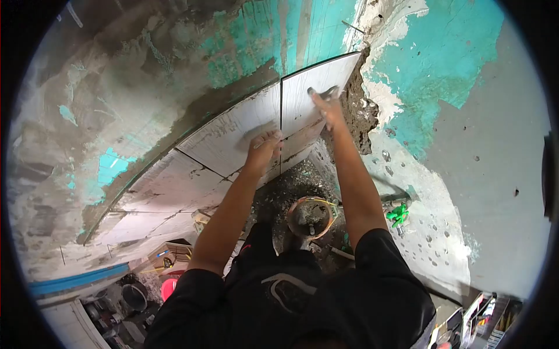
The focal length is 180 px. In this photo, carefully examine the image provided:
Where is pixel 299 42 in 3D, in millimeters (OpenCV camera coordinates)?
(34, -248, 263)

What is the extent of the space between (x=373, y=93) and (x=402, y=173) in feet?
0.93

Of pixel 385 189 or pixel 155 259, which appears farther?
pixel 155 259

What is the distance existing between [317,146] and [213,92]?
3.008ft

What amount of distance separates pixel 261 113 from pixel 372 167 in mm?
502

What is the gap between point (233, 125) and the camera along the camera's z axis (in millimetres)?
382

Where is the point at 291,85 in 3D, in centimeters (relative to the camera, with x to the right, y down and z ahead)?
(2.3, -20.4, 36.2)

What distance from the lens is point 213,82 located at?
24.8 centimetres

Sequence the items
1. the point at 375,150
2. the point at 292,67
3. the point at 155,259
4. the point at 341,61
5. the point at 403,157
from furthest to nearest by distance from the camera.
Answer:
the point at 155,259 > the point at 375,150 > the point at 403,157 > the point at 341,61 > the point at 292,67

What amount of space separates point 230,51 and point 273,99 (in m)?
0.18

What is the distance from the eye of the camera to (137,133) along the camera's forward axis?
218mm

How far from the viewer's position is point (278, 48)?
25.4 centimetres

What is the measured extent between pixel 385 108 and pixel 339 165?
9.13 inches

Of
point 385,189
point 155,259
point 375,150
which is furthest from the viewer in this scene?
point 155,259

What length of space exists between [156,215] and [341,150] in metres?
0.62

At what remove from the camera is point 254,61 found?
0.26 metres

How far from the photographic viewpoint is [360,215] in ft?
1.11

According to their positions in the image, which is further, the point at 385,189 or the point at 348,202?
the point at 385,189

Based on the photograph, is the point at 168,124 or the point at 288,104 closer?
the point at 168,124

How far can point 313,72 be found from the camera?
35.8 cm

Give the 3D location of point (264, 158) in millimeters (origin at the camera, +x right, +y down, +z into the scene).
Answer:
(-34, -38, 377)

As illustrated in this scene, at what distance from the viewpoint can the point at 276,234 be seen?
1295mm

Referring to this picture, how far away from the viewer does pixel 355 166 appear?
372 millimetres
